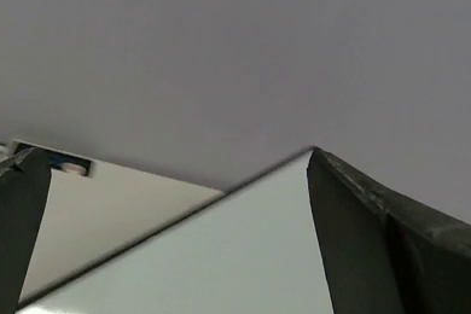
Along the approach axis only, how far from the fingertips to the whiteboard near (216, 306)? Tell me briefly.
0.035 metres or so.
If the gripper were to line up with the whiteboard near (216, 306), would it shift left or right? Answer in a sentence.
That's right.
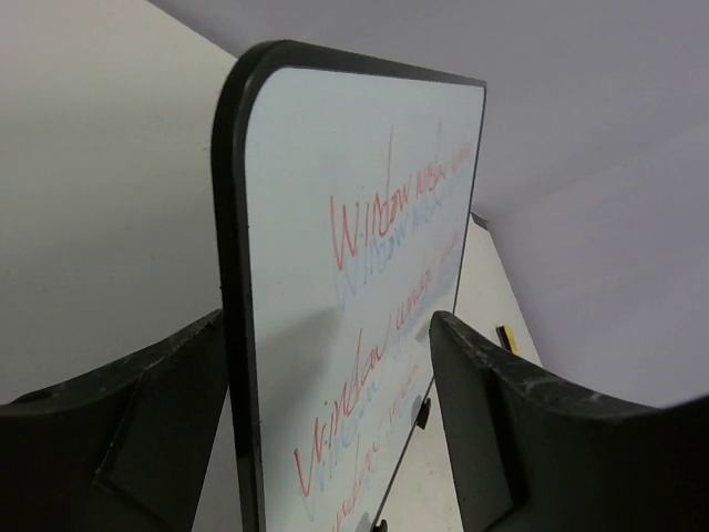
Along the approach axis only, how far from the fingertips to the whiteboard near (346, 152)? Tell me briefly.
0.032 metres or so.
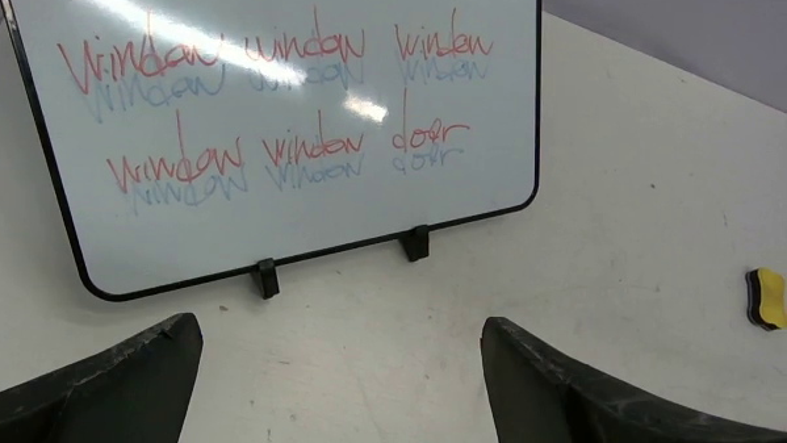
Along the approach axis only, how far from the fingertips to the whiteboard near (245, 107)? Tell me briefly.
0.249 metres or so.
